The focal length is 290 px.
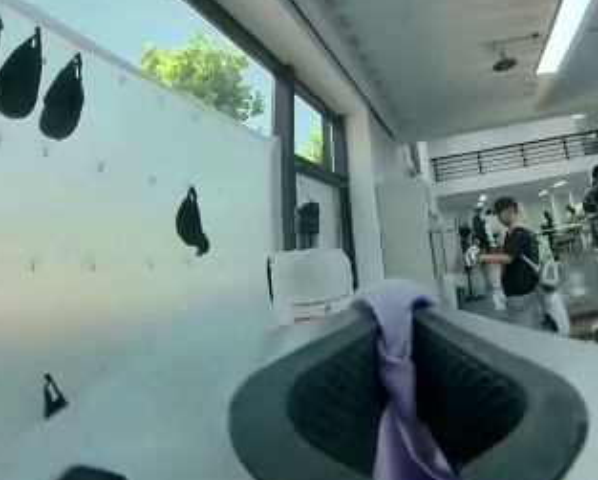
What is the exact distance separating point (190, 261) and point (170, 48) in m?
0.93

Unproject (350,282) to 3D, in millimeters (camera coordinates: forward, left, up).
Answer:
(1012, -172, -149)

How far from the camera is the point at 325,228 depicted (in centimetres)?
231.7

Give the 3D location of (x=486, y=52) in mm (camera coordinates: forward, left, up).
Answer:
(1835, -1607, 1658)

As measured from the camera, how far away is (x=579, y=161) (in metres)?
3.69

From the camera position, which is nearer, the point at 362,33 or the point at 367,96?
the point at 362,33

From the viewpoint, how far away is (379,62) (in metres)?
2.20

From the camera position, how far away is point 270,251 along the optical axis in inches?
69.10

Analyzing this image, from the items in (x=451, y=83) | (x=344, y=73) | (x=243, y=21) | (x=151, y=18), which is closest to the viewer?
(x=151, y=18)

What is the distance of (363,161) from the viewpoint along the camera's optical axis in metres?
2.55

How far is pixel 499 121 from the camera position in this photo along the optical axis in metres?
2.84

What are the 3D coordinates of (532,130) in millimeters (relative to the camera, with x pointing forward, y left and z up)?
(4102, -4470, 1988)

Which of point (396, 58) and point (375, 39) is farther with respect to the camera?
point (396, 58)

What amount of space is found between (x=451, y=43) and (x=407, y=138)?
175.4cm

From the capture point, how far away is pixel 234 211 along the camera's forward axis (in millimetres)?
1522

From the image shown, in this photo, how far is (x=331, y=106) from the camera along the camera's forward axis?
249.0cm

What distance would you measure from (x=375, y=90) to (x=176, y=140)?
2.12 meters

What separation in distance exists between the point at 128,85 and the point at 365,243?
2062 mm

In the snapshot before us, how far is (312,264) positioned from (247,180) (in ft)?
2.80

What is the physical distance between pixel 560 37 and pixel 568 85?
1.83m

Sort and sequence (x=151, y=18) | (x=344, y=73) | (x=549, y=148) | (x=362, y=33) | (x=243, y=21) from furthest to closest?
(x=549, y=148)
(x=344, y=73)
(x=362, y=33)
(x=243, y=21)
(x=151, y=18)

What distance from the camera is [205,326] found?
132.2 centimetres
